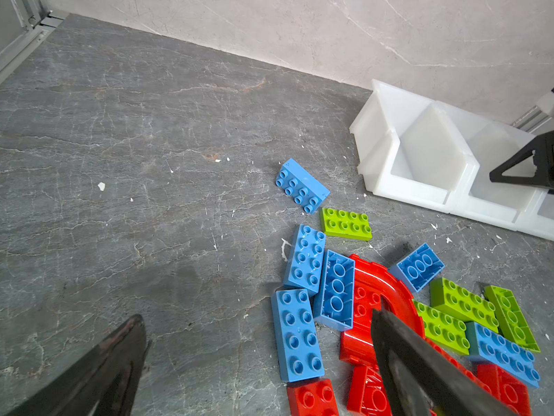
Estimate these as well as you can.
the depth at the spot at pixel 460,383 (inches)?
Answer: 2.5 inches.
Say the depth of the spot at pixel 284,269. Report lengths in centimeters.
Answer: 25.2 centimeters.
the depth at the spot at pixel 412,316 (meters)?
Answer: 0.259 meters.
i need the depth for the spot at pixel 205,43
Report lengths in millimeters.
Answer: 452 millimeters.
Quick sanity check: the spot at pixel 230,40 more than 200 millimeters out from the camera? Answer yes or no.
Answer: Yes.
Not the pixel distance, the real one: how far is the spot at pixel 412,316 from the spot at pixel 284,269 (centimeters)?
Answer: 14.3 centimeters.
